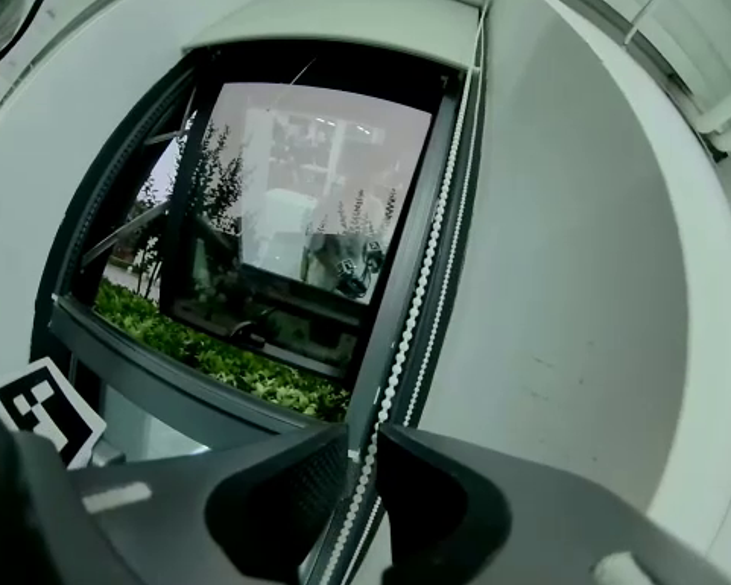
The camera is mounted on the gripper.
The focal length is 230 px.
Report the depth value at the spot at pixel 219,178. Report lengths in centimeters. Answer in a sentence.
It's about 56.5 cm away.
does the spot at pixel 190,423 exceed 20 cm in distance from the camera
Yes
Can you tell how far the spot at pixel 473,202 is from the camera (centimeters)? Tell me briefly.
About 29.1 cm.
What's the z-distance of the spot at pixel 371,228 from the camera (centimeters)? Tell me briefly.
57.8 cm or so.
